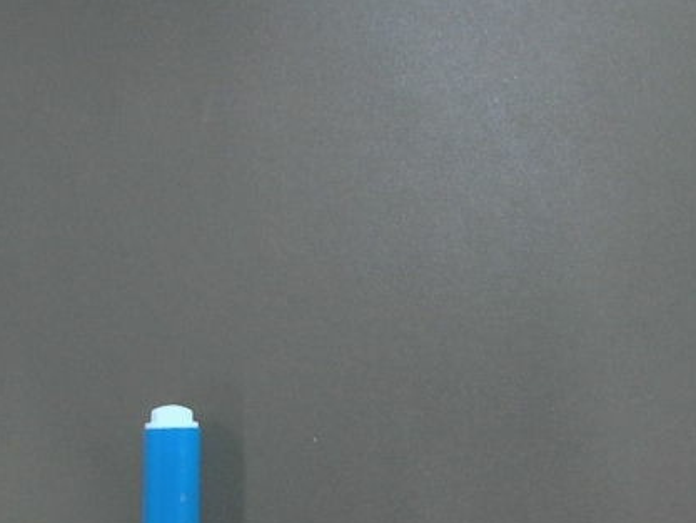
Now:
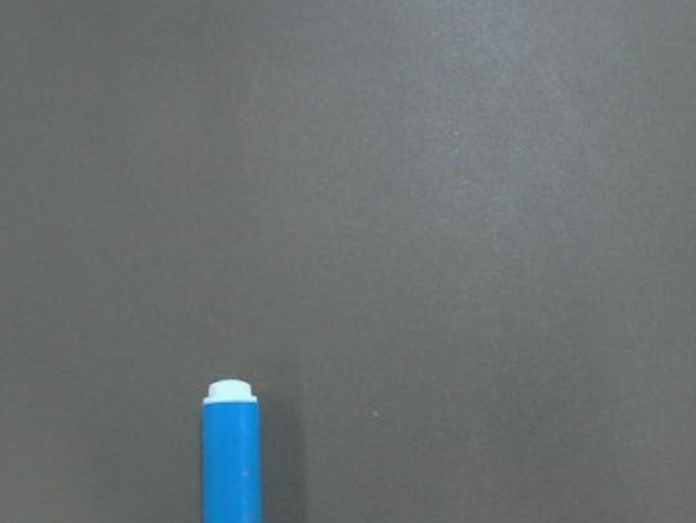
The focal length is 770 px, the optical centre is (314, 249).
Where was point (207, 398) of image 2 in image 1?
[149, 424]
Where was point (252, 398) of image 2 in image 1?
[194, 424]
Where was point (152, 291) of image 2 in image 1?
[100, 314]
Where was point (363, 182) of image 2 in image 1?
[310, 210]
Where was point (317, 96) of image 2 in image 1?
[269, 122]
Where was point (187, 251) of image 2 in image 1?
[136, 275]
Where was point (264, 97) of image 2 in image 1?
[216, 122]
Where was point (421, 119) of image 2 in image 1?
[369, 148]
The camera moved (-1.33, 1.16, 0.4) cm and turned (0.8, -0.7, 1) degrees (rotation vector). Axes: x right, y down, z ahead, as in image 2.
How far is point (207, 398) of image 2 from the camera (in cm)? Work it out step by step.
In image 1: (149, 424)
Lens distortion: small
With the camera's turn undone = (149, 424) rotated by (-0.8, 0.7, -1) degrees = (161, 438)
Parallax in x = 161 - 207 = -46 px
Pixels from centre = 161 - 314 = -153 px
Depth = (focal length * move right - pixels from centre * move ahead) / parallax = (770 * (-1.33) - (-153) * 0.4) / (-46) = (-1024.1 - (-61.2)) / (-46) = -962.9 / (-46) = 20.9 cm
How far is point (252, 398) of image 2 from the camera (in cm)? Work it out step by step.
In image 1: (194, 424)
Lens distortion: small
With the camera's turn undone = (194, 424) rotated by (-0.8, 0.7, -1) degrees = (206, 437)
Parallax in x = 206 - 252 = -46 px
Pixels from centre = 206 - 314 = -108 px
Depth = (focal length * move right - pixels from centre * move ahead) / parallax = (770 * (-1.33) - (-108) * 0.4) / (-46) = (-1024.1 - (-43.2)) / (-46) = -980.9 / (-46) = 21.3 cm
